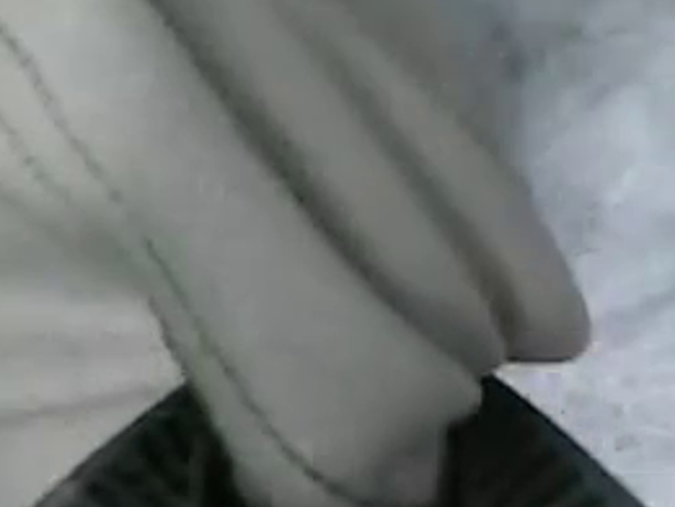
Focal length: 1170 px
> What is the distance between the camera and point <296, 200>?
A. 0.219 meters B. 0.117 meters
B. 0.117 meters
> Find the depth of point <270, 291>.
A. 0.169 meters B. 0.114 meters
B. 0.114 meters
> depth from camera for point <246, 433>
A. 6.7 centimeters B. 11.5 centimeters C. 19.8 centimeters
B. 11.5 centimeters
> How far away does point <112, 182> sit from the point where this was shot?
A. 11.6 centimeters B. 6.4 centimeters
A. 11.6 centimeters
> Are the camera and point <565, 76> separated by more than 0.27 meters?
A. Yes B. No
B. No
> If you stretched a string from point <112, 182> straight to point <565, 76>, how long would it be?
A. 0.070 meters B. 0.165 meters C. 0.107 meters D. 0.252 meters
A. 0.070 meters
